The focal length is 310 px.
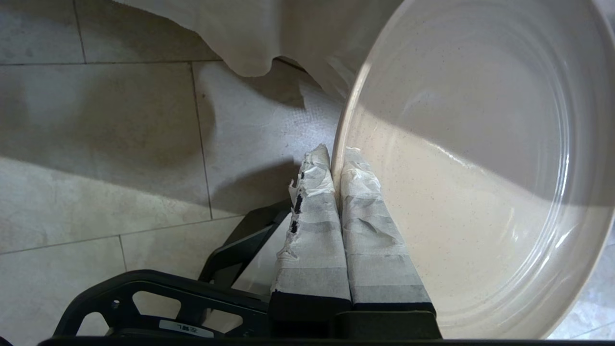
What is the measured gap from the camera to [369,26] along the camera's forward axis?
29.2 centimetres

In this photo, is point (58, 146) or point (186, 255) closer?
point (58, 146)

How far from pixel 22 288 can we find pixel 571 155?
0.795m

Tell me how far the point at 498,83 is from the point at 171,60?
57.4cm

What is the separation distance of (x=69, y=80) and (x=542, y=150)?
0.672 m

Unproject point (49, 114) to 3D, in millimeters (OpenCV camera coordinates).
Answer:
(-454, -102, 524)

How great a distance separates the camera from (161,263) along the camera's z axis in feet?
2.105

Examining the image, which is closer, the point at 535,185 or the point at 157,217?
the point at 535,185

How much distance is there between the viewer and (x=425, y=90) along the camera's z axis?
0.166 m

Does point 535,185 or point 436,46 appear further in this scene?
point 535,185

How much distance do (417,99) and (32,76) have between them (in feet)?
2.089

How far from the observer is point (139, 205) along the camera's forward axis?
609mm

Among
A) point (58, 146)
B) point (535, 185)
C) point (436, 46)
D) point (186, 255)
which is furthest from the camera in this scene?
point (186, 255)

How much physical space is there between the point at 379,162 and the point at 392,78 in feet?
0.141

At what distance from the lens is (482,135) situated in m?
0.181

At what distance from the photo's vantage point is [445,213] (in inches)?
7.12

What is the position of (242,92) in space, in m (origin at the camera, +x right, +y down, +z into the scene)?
(-0.145, -0.170, 0.643)

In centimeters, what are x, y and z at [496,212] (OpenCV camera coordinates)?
(11.3, 2.4, 19.0)

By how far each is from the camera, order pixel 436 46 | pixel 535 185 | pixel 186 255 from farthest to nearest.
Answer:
pixel 186 255 > pixel 535 185 > pixel 436 46

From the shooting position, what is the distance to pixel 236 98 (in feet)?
2.102

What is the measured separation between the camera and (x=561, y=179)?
19.0 centimetres

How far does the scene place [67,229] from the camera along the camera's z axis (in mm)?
559

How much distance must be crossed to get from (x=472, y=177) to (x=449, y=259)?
0.051 m
